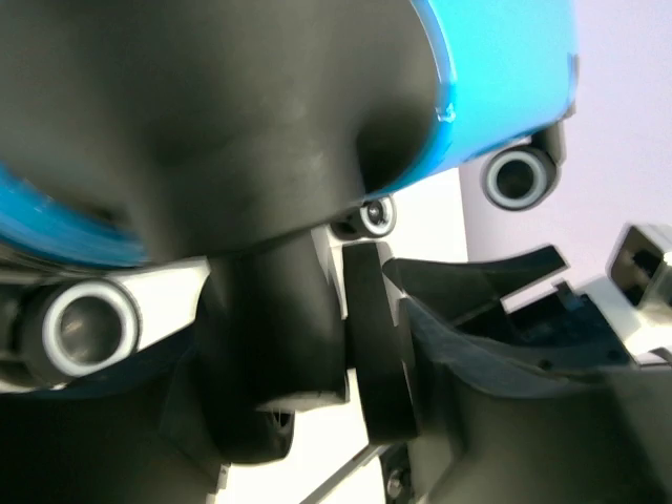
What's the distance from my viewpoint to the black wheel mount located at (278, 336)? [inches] 3.3 in
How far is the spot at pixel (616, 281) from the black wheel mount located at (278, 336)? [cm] 26.3 cm
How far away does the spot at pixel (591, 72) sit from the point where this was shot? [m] 0.625 m
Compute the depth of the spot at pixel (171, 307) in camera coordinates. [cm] 28.2 cm
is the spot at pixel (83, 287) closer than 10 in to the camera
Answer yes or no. yes
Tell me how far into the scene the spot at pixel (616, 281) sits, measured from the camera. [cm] 26.3 cm
